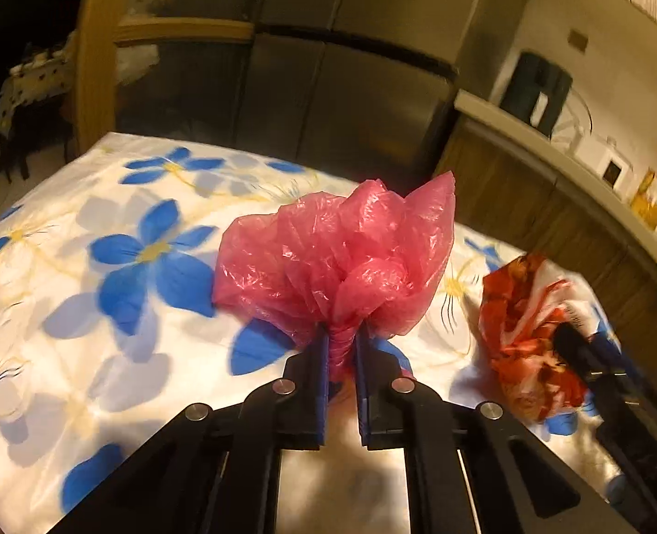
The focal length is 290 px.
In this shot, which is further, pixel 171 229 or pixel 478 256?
pixel 478 256

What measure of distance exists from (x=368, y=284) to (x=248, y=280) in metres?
0.06

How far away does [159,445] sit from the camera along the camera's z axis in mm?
51

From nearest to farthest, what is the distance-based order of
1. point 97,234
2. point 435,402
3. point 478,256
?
point 435,402 < point 97,234 < point 478,256

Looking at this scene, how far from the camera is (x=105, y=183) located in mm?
187

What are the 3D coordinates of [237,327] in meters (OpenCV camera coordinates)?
(-0.046, 0.030, 0.137)

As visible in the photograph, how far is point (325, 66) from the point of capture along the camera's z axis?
64.3 cm

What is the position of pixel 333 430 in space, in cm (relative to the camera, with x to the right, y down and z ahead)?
(0.2, 7.2, 11.1)

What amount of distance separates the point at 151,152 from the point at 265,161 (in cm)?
13.3

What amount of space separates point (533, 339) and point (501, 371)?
0.03 meters

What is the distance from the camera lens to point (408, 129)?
606 mm

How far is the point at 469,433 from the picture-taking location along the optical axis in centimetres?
6.3

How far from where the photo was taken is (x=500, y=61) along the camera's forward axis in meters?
0.74

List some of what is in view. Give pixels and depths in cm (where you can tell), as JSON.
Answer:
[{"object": "flowered tablecloth", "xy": [89, 292]}, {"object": "pink plastic bag", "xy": [340, 255], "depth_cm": 11.2}]

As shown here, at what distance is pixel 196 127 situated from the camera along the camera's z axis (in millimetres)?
938

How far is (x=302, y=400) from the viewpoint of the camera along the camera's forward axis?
0.07 m

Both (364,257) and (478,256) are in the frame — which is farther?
(478,256)

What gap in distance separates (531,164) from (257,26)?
3.181 feet
